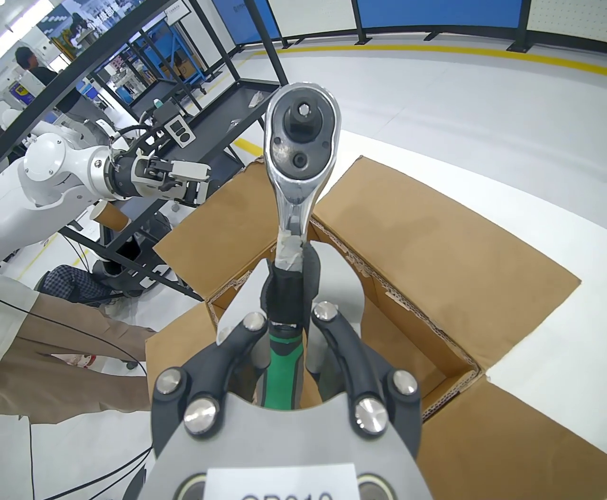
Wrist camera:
The distance of the ratchet wrench located at (304, 136) from the point at (488, 95) is about 1.97m.
As far as I can tell, the ratchet wrench located at (304, 136) is 0.10m from the camera.
The estimated depth of the point at (540, 152) from the camera is 1.05m.
The picture puts the point at (454, 441) at a depth of 0.18m.
The depth at the point at (488, 95) is 1.33m.
